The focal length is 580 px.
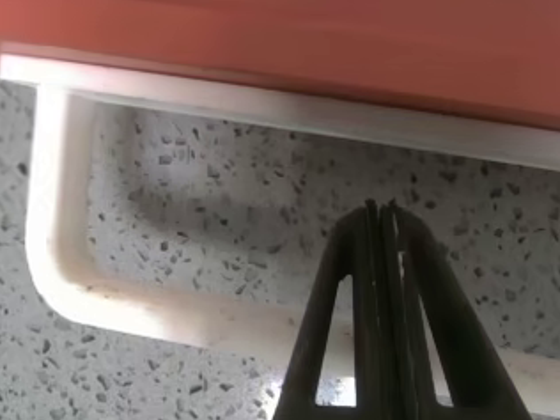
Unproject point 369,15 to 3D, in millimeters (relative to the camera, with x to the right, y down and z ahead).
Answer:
(12, -27, 80)

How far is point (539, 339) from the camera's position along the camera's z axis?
0.485 feet

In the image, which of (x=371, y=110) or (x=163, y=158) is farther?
(x=163, y=158)

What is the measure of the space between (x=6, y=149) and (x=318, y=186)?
3.67 inches

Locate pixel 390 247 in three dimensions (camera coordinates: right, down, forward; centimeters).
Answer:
(2.1, 0.7, 10.9)

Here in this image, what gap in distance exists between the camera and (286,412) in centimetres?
7.9

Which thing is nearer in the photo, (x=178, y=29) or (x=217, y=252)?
(x=178, y=29)

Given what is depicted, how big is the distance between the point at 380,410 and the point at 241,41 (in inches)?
2.16

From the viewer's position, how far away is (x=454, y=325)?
9.4 centimetres

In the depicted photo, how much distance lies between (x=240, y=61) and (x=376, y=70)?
0.063ft

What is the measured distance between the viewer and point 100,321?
126 millimetres

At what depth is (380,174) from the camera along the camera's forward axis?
155mm

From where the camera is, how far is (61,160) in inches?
4.98

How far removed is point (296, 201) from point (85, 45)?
0.08 m

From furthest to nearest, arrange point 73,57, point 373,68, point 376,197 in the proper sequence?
point 376,197 > point 73,57 > point 373,68

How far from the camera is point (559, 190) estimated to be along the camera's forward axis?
145 millimetres

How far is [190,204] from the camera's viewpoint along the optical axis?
0.546 feet

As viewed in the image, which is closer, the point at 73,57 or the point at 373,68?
the point at 373,68

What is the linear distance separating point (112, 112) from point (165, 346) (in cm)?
6.9

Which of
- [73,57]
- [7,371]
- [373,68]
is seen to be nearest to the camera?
[373,68]

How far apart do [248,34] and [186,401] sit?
121 millimetres

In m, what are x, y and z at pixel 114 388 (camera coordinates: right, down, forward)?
(-0.049, 0.054, 0.174)

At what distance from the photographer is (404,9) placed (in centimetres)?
7.9
